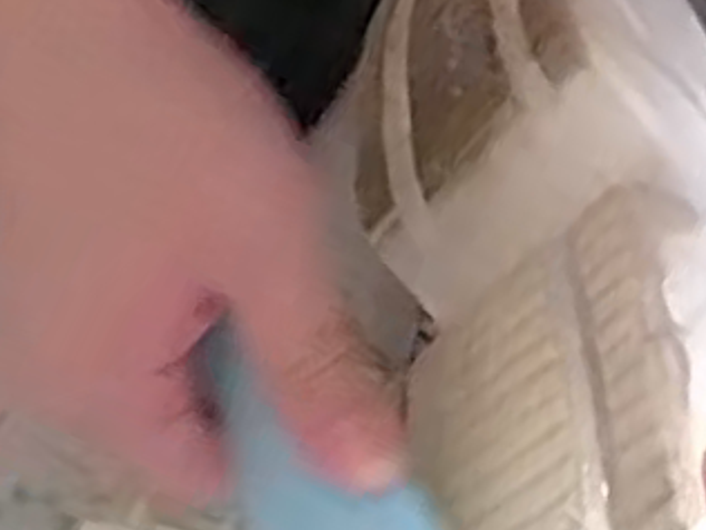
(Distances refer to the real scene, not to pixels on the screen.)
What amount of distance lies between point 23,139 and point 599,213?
0.131 meters

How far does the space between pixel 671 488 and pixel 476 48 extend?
14.7cm

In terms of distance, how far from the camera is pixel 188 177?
0.942 ft

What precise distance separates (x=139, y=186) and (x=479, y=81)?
4.00 inches

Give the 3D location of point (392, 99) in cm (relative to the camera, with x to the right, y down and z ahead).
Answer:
(1.2, -4.9, 39.5)

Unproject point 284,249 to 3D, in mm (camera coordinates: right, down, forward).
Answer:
(-14, -3, 281)

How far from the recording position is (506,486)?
28.8cm

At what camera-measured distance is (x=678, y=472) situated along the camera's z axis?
250 millimetres

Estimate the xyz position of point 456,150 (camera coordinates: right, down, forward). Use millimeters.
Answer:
(28, -30, 353)

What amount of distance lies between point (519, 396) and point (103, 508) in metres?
0.237

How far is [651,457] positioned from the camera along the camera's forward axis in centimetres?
25.3

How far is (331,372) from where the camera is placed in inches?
11.10

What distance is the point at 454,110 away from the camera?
1.170 feet

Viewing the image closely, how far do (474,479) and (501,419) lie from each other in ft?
0.051

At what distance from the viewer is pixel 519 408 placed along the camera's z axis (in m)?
0.291

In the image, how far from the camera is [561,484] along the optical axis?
10.84 inches

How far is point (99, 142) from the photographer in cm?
29.7
